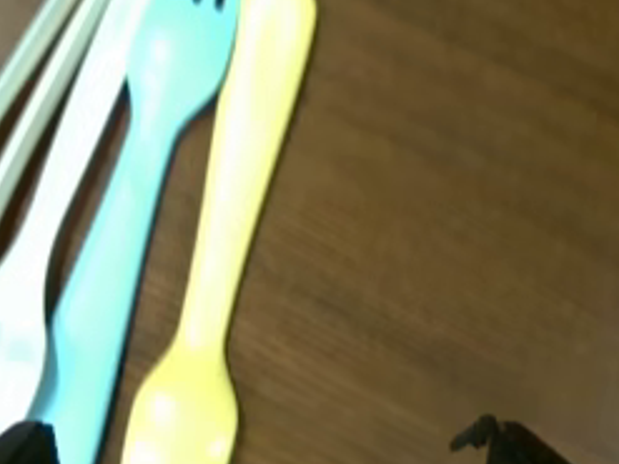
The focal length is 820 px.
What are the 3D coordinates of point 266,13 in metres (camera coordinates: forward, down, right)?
(0.218, -0.060, -0.012)

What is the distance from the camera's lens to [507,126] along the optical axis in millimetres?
237

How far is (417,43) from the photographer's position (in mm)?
234

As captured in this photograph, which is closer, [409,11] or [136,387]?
[136,387]

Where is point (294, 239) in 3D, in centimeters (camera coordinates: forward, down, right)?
(21.9, 0.2, -0.4)

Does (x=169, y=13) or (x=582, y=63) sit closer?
(x=169, y=13)

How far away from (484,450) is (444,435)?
1.2 cm

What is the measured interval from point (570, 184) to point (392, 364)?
0.07 metres

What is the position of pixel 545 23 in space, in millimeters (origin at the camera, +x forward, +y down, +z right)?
(244, -63, 71)

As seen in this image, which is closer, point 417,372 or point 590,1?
point 417,372

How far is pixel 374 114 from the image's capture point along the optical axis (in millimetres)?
228

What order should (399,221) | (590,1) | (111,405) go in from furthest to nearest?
(590,1) > (399,221) > (111,405)

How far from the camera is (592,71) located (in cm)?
24.6

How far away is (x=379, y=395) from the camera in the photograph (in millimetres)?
220

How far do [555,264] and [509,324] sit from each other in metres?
0.02

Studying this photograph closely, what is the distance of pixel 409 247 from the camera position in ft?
0.74

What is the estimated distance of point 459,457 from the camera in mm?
223

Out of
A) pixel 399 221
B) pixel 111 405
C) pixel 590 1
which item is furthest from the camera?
pixel 590 1

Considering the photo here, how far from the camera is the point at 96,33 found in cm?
20.8

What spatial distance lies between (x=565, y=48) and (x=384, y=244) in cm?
8.4

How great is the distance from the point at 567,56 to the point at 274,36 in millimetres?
91

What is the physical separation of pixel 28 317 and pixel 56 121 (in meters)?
0.05

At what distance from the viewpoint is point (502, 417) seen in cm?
22.7
